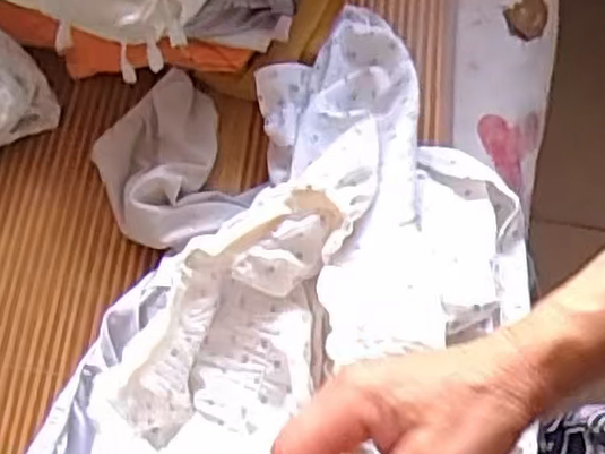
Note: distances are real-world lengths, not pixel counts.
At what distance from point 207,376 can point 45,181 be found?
0.691 ft

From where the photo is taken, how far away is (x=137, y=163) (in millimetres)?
618

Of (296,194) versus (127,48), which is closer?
(296,194)

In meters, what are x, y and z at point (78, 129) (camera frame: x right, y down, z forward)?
(-0.184, -0.080, 0.642)

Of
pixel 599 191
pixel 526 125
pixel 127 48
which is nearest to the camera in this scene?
pixel 127 48

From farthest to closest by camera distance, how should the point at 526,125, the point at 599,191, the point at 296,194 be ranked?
the point at 599,191
the point at 526,125
the point at 296,194

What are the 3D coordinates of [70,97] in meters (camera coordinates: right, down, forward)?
(-0.193, -0.108, 0.652)

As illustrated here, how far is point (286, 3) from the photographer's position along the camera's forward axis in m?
0.599

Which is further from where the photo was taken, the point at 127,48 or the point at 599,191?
the point at 599,191

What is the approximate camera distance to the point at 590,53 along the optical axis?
124.1 cm

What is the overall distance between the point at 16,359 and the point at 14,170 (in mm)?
154

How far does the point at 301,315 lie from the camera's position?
1.768ft

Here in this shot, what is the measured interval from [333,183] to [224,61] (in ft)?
0.506

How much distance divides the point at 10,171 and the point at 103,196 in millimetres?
79

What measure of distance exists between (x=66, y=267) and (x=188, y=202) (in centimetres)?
10.6

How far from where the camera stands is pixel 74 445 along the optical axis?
0.544m

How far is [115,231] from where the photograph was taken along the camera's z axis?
603 millimetres

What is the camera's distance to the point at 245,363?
544 mm

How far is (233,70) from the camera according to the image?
641 mm

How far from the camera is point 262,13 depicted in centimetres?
59.7

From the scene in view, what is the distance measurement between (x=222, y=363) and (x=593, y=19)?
3.086 feet

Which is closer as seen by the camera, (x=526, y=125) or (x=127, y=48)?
(x=127, y=48)

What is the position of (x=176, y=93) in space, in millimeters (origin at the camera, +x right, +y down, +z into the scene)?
(-101, -108, 638)
